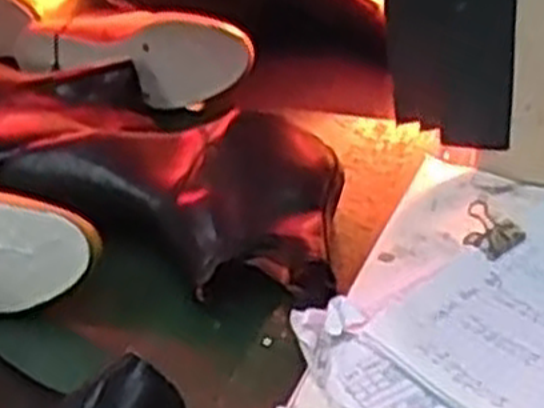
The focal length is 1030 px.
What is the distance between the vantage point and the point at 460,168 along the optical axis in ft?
2.539

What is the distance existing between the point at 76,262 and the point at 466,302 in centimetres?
26.8

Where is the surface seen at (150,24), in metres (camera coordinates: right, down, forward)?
(-0.111, -0.164, 0.949)

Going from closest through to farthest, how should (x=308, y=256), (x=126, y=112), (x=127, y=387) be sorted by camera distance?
1. (x=127, y=387)
2. (x=308, y=256)
3. (x=126, y=112)

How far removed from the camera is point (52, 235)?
28.08 inches

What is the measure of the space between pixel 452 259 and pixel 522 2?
17.8cm

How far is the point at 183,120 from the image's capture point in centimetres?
97.2

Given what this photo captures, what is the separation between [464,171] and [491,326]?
0.175 metres

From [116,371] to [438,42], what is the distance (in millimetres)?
320

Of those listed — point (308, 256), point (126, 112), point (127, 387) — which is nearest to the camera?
point (127, 387)

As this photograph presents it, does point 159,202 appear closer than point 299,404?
No

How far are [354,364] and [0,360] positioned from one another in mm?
243

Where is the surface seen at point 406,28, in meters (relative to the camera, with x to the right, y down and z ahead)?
(0.095, -0.124, 0.729)

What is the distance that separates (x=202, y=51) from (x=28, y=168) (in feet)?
0.667

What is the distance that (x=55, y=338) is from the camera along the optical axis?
28.63 inches

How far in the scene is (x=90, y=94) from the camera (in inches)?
36.98

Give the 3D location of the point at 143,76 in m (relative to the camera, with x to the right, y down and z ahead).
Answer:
(-0.120, -0.119, 0.969)

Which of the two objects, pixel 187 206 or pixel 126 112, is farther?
pixel 126 112

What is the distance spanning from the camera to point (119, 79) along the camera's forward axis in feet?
3.083

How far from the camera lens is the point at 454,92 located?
2.398 ft

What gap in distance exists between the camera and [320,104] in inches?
37.09

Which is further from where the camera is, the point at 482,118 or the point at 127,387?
the point at 482,118

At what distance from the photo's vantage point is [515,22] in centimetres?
69.1
